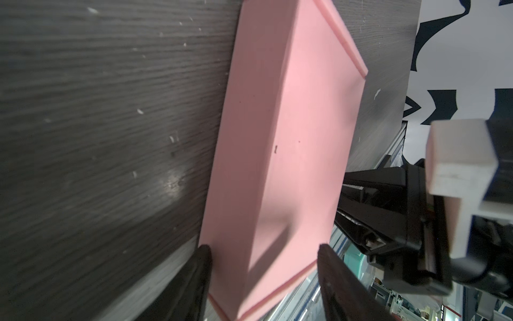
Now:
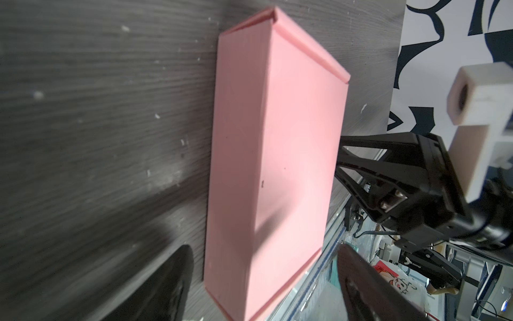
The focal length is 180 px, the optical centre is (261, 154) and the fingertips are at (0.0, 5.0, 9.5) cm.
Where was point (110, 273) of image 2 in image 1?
[100, 282]
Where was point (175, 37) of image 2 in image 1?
[155, 19]
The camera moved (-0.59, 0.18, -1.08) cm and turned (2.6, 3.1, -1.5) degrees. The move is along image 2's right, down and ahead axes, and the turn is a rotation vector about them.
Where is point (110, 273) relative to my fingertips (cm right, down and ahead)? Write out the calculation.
Same point in image 1: (100, 282)
Lens distortion: small
With the camera's turn undone = (100, 282) rotated by (-2.6, -3.1, 1.5) degrees = (72, 297)
Disparity in x = 72 − 110 = -38 px
Pixels from centre = 72 − 261 = -189 px
Depth = (focal length × move right − pixels from centre × move ahead) / disparity = (180 × (-0.59) − (-189) × (-1.08)) / (-38) = (-106.2 − 204.12) / (-38) = -310.32 / (-38) = 8.2 cm
Right of the camera ≈ -6.9 cm
Down from the camera ≈ 5.1 cm
From the fingertips = (right, down, depth) − fingertips = (-6.9, 5.1, 8.2) − (0.0, 5.0, 9.5) = (-6.9, 0.1, -1.3) cm
Between the fingers? no
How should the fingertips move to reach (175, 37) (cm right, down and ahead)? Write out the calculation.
Same point in image 1: (155, 19)
Lens distortion: small
With the camera's turn undone = (155, 19) rotated by (-2.6, -3.1, 1.5) degrees = (149, 24)
Disparity in x = 149 − 175 = -26 px
Pixels from centre = 149 − 261 = -112 px
Depth = (focal length × move right − pixels from centre × move ahead) / disparity = (180 × (-0.59) − (-112) × (-1.08)) / (-26) = (-106.2 − 120.96) / (-26) = -227.16 / (-26) = 8.7 cm
Right of the camera ≈ -4.2 cm
Down from the camera ≈ -5.3 cm
From the fingertips = (right, down, depth) − fingertips = (-4.2, -5.3, 8.7) − (0.0, 5.0, 9.5) = (-4.2, -10.3, -0.8) cm
Between the fingers? no
